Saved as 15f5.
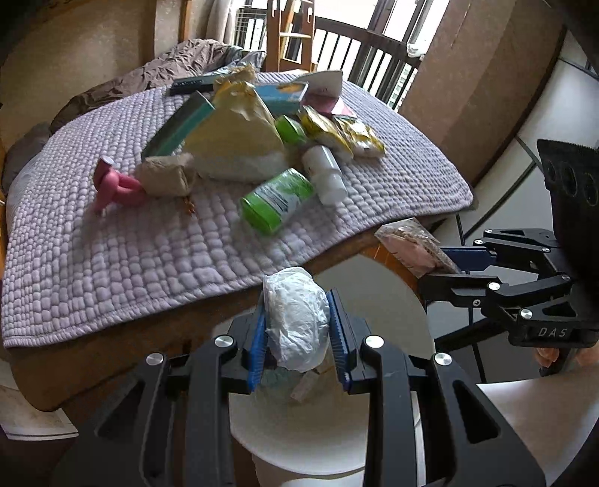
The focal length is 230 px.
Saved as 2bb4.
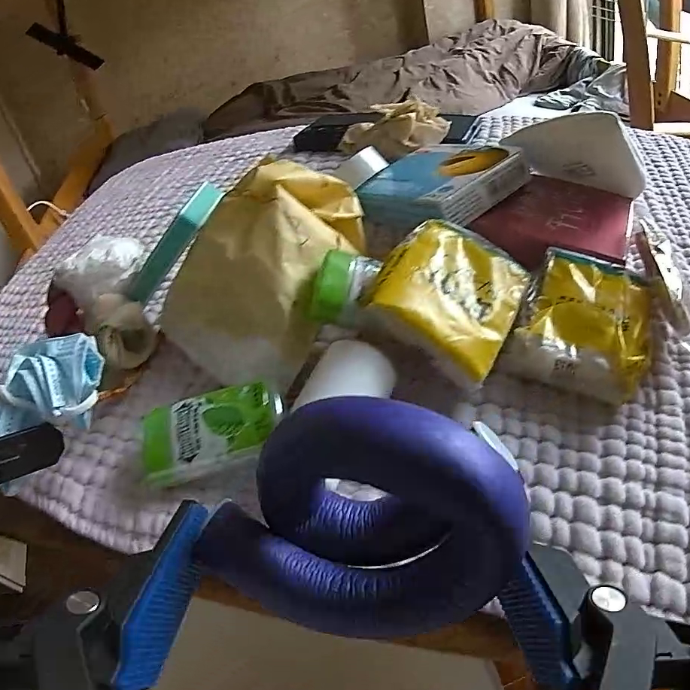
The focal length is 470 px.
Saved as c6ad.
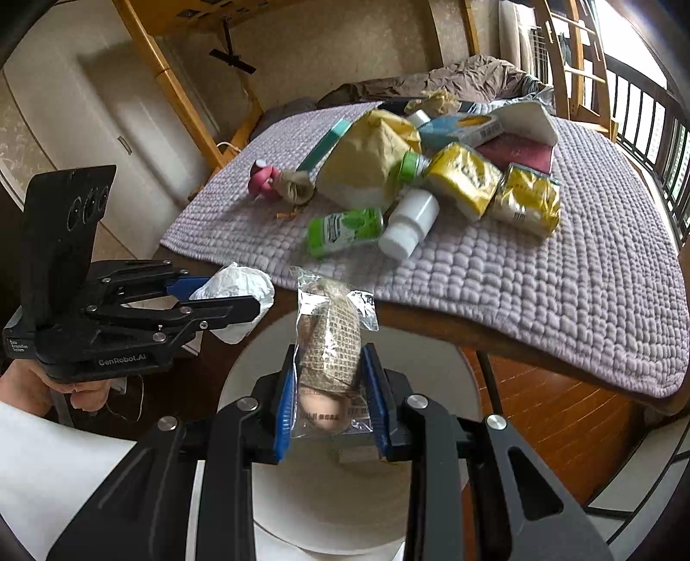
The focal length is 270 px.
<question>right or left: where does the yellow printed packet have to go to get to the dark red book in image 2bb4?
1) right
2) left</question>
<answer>1</answer>
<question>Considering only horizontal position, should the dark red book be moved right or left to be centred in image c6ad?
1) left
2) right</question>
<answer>1</answer>
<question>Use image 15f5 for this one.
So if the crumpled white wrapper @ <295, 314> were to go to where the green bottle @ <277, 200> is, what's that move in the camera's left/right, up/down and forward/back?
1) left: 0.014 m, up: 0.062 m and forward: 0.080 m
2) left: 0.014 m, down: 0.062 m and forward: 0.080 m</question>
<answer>1</answer>
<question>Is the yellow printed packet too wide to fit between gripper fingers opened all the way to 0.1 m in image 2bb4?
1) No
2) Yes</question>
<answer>1</answer>
